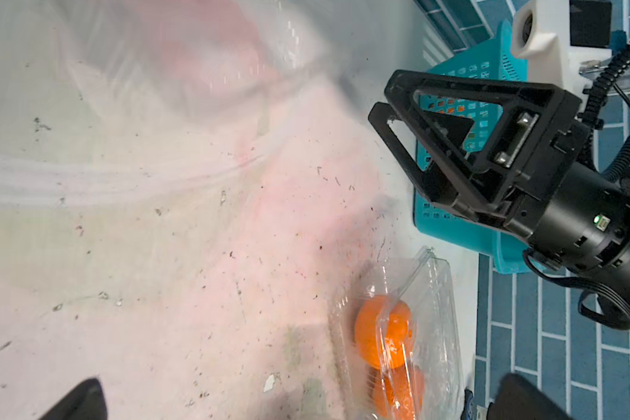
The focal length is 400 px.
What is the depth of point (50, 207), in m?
0.18
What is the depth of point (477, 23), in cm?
60.6
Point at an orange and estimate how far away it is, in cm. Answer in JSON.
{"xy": [398, 331], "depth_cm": 35.5}
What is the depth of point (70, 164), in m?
0.19
